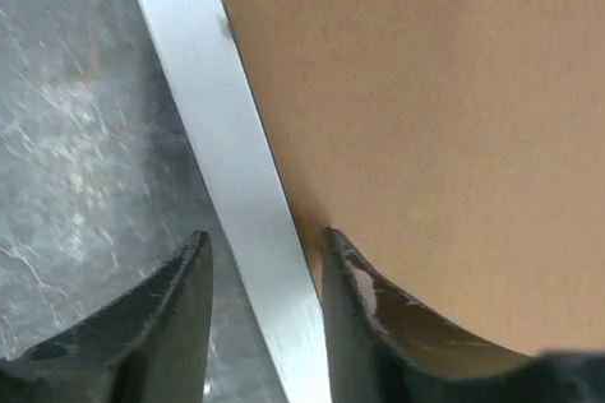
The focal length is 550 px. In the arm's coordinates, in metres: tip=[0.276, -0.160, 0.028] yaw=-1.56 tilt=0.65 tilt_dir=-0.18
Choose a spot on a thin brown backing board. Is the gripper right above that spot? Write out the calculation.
Thin brown backing board: at (521, 29)
Where the gripper would land: (258, 225)
Offset right in the image ≈ 0.074 m
Offset up in the image ≈ 0.056 m
Image right, in the arm's axes = (cos(yaw), sin(yaw)) = (cos(-1.56), sin(-1.56)) = (0.011, -1.000)
Image up, in the arm's axes = (-sin(yaw), cos(yaw)) = (1.000, 0.011)
Move = offset right * image right + offset up * image up = 0.074 * (0.011, -1.000) + 0.056 * (1.000, 0.011) = (0.057, -0.073) m
Goal = tip + move = (0.276, -0.160) + (0.057, -0.073) = (0.333, -0.233) m
Length of the move = sqrt(0.057^2 + (-0.073)^2) = 0.093 m
Lined up (within 0.02 m)? 0.093 >= 0.02, so no
